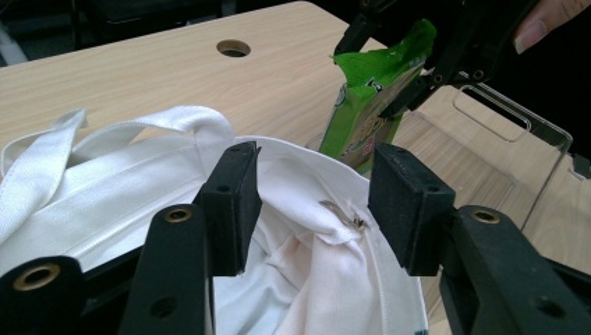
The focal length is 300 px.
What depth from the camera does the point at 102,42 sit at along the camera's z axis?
86.7 cm

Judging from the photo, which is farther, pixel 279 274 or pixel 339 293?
pixel 279 274

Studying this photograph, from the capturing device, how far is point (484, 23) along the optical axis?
0.167 metres

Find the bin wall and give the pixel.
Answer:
(530, 140)

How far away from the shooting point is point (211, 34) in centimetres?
45.7

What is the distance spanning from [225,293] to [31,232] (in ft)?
0.385

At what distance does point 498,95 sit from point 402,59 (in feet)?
0.660

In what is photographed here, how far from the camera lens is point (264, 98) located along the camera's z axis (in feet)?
1.253

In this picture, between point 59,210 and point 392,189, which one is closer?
point 392,189

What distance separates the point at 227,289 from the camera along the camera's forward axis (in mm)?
214

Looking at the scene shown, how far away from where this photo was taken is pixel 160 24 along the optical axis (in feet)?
3.136

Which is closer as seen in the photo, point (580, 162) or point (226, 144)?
point (226, 144)

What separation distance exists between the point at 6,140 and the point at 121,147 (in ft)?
0.564

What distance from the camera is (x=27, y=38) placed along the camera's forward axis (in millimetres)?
1339

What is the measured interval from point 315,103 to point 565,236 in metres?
0.318

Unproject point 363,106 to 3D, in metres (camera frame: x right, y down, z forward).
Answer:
(0.042, -0.038, 0.189)

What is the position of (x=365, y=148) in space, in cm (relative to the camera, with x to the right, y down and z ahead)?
(5.9, -1.6, 25.5)

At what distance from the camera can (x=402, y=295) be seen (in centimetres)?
16.4
